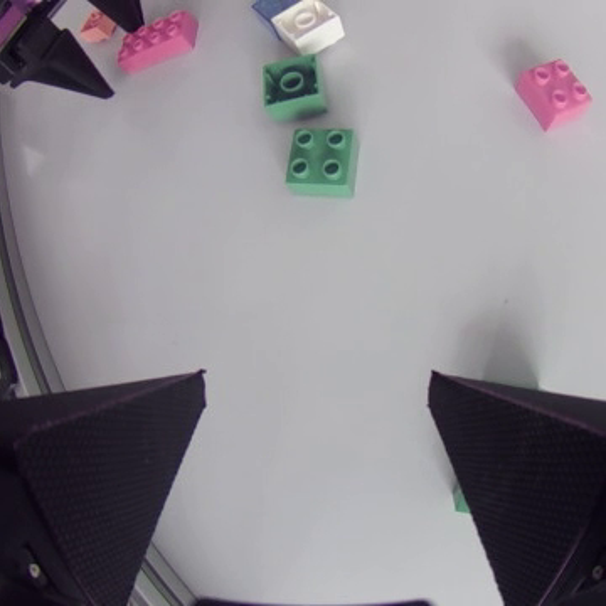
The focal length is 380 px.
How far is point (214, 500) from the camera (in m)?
0.20
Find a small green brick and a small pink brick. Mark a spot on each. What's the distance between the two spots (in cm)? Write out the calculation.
Small green brick: pixel (324, 159), depth ~ 18.0 cm
Small pink brick: pixel (551, 91), depth ~ 15.6 cm
Gap in the image plane ~ 12.5 cm
Depth gap = 18.0 - 15.6 = 2.4 cm
Straight-line distance = sqrt(gap in the image plane**2 + depth gap**2) = sqrt(12.5**2 + 2.4**2) = 12.7 cm
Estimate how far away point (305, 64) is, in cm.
19.1
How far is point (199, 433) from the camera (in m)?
0.20
